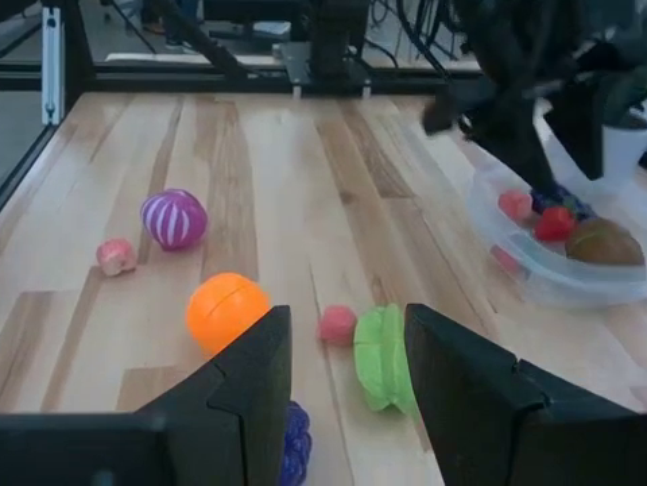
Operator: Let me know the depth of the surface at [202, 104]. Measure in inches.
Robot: It's 23.9 in away.
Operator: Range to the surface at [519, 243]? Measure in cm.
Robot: Estimated at 33.9 cm.
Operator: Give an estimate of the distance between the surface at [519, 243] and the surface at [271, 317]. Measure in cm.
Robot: Just about 29.1 cm.
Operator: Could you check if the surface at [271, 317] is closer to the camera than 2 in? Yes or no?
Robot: No
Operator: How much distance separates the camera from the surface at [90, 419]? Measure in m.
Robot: Around 0.035 m.
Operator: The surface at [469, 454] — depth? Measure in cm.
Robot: Somewhere near 7.3 cm.
